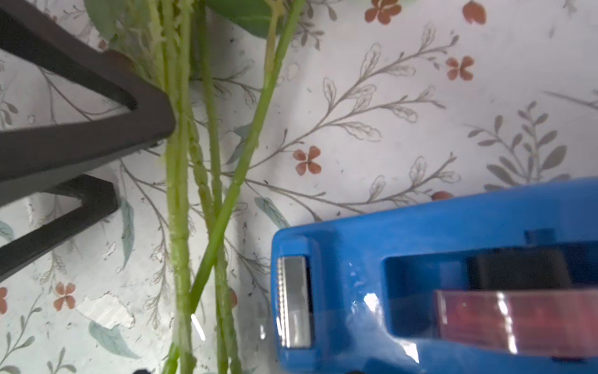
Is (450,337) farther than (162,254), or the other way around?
(162,254)

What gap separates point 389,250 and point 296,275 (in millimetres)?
30

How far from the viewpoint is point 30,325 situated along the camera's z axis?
14.2 cm

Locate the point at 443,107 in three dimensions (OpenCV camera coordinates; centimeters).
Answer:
(6.1, -3.2, 15.4)

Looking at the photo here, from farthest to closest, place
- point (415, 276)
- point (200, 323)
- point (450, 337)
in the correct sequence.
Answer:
point (200, 323) → point (415, 276) → point (450, 337)

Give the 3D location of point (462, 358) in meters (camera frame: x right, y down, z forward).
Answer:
(0.044, 0.044, 0.092)

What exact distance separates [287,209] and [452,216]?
0.069 meters

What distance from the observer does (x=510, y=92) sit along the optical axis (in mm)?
153

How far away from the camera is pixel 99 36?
18.4 centimetres

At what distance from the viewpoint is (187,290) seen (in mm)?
108

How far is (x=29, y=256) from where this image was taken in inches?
4.51

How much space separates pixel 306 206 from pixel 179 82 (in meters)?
0.073

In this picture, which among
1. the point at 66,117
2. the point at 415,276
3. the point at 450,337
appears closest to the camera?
the point at 450,337

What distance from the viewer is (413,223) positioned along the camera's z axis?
0.337 feet

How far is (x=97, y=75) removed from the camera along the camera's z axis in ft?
0.296

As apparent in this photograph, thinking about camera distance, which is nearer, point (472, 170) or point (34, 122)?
point (472, 170)

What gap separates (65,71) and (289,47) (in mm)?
109

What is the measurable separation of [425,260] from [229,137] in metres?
0.102

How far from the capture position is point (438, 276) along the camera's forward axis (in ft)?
0.348

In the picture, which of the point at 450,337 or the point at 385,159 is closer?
the point at 450,337

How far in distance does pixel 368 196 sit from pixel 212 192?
6.9 cm

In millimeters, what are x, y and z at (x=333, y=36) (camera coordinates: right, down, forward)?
(15, -69, 168)

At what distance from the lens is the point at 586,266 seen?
0.315 feet
